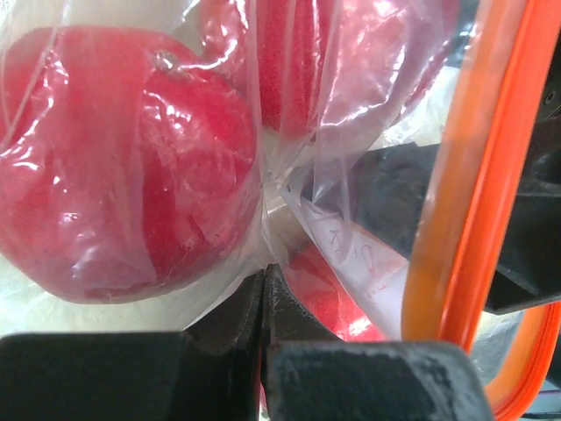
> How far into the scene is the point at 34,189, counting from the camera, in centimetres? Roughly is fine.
10
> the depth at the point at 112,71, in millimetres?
97
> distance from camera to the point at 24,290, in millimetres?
130
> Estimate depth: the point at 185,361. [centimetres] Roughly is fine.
4
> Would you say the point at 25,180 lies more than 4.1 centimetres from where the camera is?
Yep
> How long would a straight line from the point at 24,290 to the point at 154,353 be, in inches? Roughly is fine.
5
